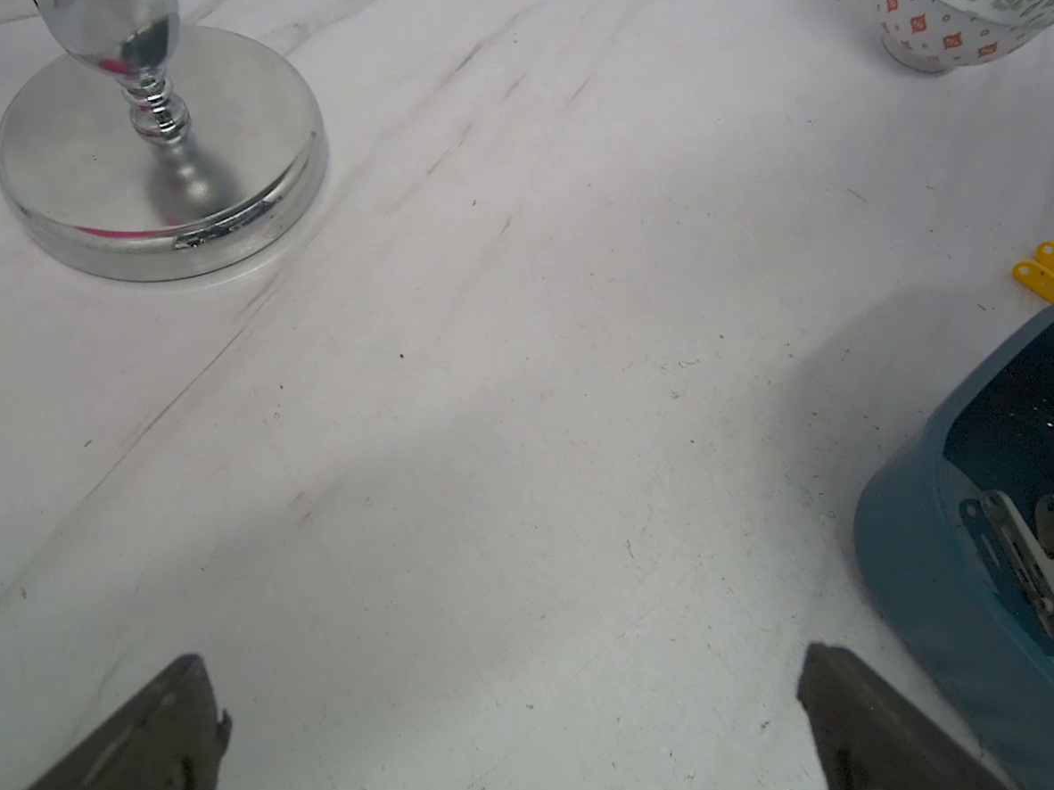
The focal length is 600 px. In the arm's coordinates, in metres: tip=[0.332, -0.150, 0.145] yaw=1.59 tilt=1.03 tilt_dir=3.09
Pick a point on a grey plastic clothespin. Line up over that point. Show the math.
Grey plastic clothespin: pixel (1042, 561)
Where the gripper would land: (444, 705)
Error right in the picture ~ 0.245 m
Error up in the picture ~ 0.047 m
Picture right, in the arm's axes = (cos(yaw), sin(yaw)) = (cos(1.59), sin(1.59)) = (-0.019, 1.000)
Picture up, in the arm's axes = (-sin(yaw), cos(yaw)) = (-1.000, -0.019)
Move = error right * picture right + error up * picture up = 0.245 * (-0.019, 1.000) + 0.047 * (-1.000, -0.019) = (-0.052, 0.244) m
Target = tip + move = (0.332, -0.150) + (-0.052, 0.244) = (0.280, 0.094) m
Length of the move = sqrt((-0.052)**2 + 0.244**2) = 0.249 m
Already lined up (within 0.02 m)? 0.249 >= 0.02, so no
